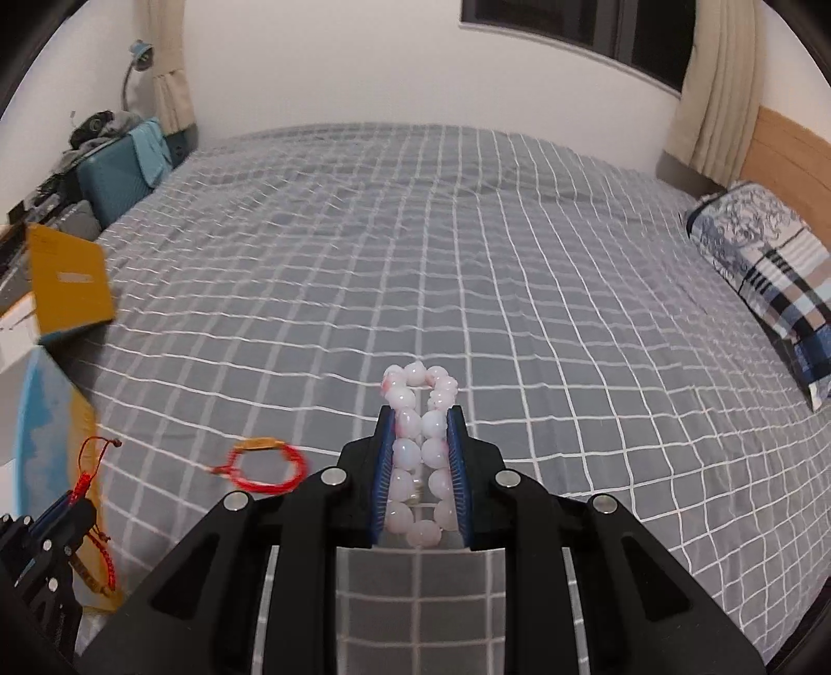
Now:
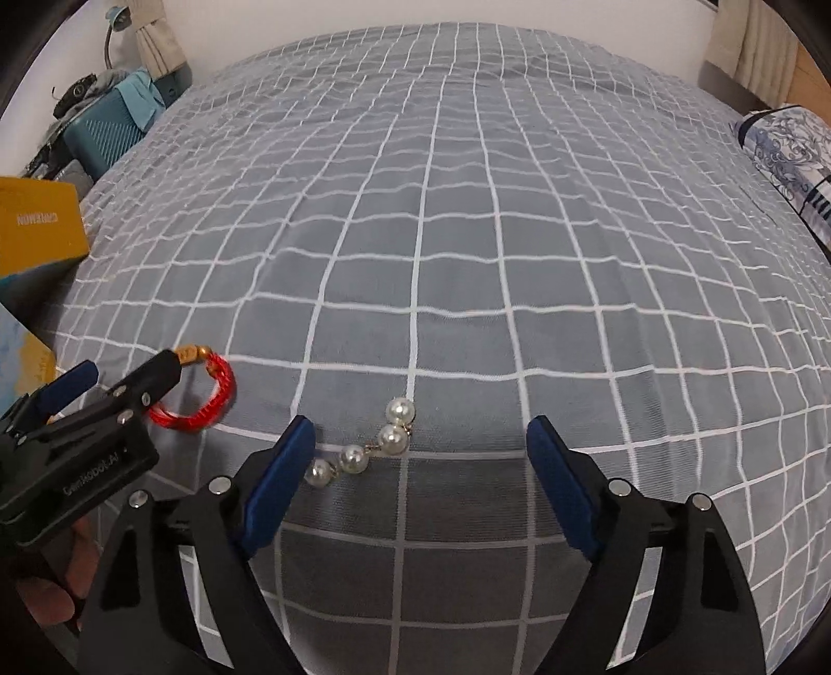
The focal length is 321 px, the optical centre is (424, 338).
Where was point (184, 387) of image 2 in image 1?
[262, 463]
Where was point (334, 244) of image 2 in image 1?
[360, 372]
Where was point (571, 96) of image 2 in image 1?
[534, 213]
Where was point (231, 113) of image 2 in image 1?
[242, 201]
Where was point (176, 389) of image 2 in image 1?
[257, 465]
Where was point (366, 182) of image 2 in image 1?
[376, 319]
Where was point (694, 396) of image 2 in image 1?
[592, 470]
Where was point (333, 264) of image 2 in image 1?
[364, 389]
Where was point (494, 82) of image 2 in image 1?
[471, 201]
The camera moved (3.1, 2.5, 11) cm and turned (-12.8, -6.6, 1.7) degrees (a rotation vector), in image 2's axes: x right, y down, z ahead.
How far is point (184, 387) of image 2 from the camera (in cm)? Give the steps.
Same point in image 1: (262, 463)
Lens distortion: too large to triangulate
Estimated depth ≈ 13.6 cm
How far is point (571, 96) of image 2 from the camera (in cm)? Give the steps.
Same point in image 1: (534, 213)
Lens distortion: too large to triangulate
Estimated depth ≈ 39.1 cm
